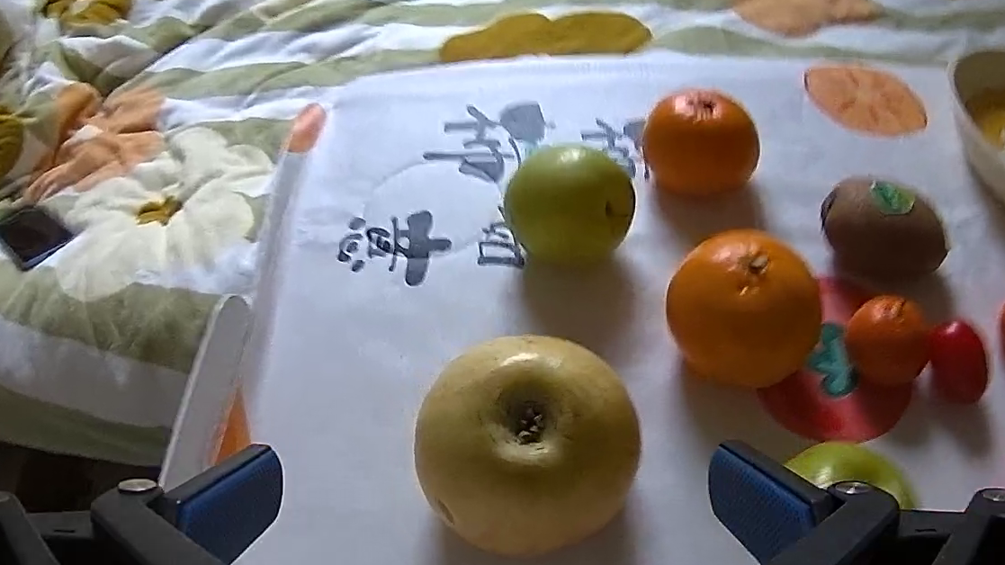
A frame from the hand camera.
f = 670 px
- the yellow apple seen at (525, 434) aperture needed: 2.7 in
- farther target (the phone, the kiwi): the phone
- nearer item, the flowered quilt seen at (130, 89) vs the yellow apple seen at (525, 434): the yellow apple
